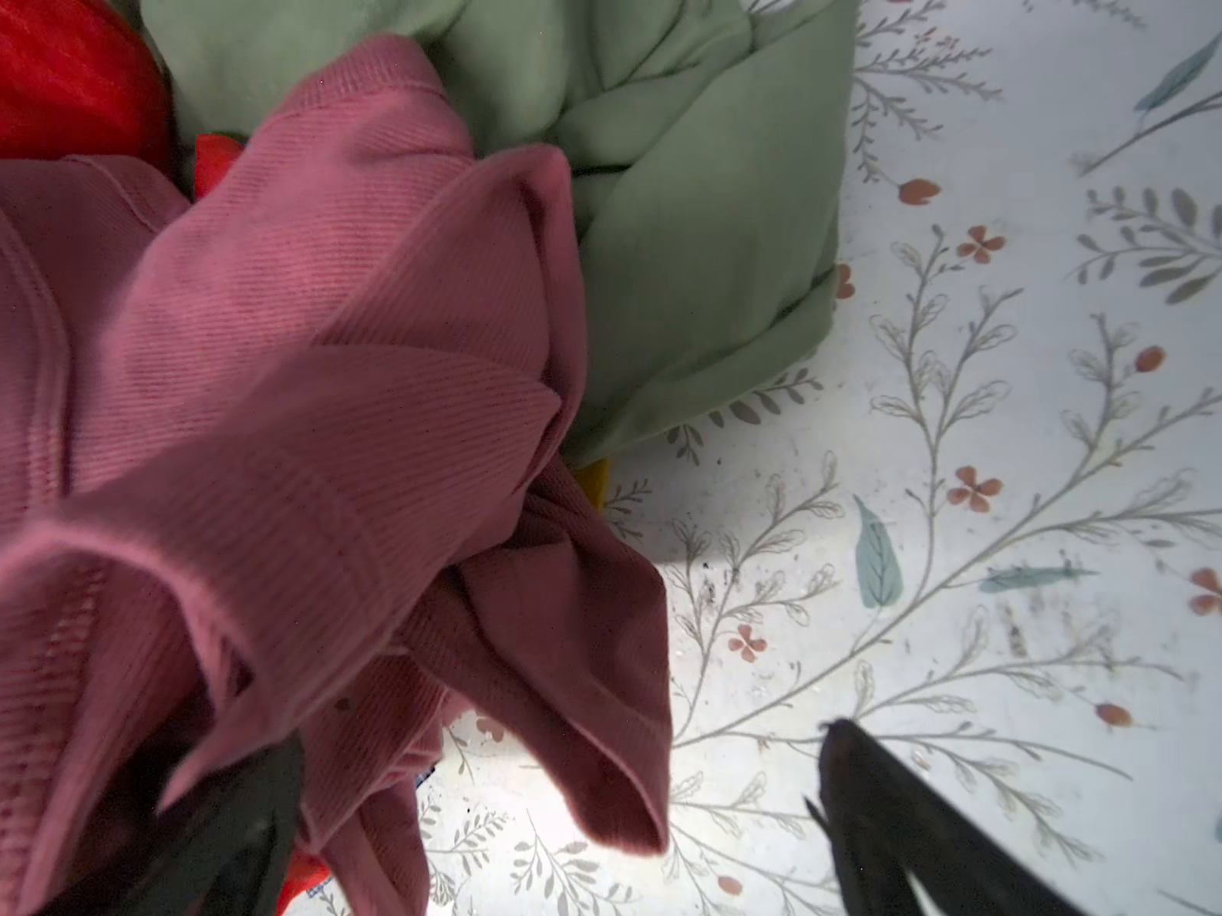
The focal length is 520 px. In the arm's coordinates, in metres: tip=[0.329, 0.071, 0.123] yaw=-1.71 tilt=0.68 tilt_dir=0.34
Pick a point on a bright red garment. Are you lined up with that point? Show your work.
Bright red garment: at (27, 79)
Spot straight below the gripper: (664, 629)
Offset right in the image ~ -0.153 m
Offset up in the image ~ 0.156 m
Image right, in the arm's axes = (cos(yaw), sin(yaw)) = (cos(-1.71), sin(-1.71)) = (-0.139, -0.990)
Image up, in the arm's axes = (-sin(yaw), cos(yaw)) = (0.990, -0.139)
Move = offset right * image right + offset up * image up = -0.153 * (-0.139, -0.990) + 0.156 * (0.990, -0.139) = (0.176, 0.130) m
Target = tip + move = (0.329, 0.071) + (0.176, 0.130) = (0.505, 0.201) m
Length of the move = sqrt(0.176**2 + 0.130**2) = 0.219 m
Lined up (within 0.02 m)? 0.219 >= 0.02, so no
